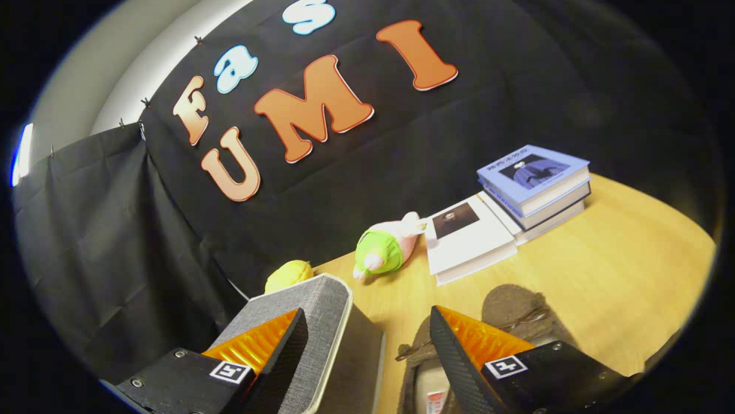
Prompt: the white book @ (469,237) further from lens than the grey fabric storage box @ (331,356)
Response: yep

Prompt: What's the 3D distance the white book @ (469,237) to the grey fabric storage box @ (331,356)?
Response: 14.0 inches

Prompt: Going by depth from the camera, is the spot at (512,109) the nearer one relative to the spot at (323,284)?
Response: nope

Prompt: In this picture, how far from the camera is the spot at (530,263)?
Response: 12.9 inches

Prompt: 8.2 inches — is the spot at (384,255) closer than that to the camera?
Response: nope

